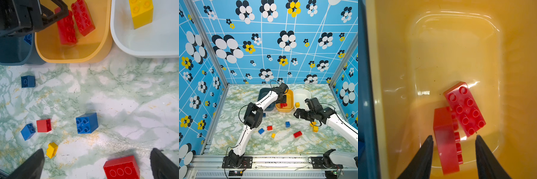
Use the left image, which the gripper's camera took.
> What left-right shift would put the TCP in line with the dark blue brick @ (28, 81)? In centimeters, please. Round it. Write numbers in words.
Left: nineteen centimetres
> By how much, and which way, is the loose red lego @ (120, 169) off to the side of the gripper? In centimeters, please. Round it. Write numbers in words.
Right: five centimetres
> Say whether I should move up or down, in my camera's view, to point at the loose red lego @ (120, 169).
Down
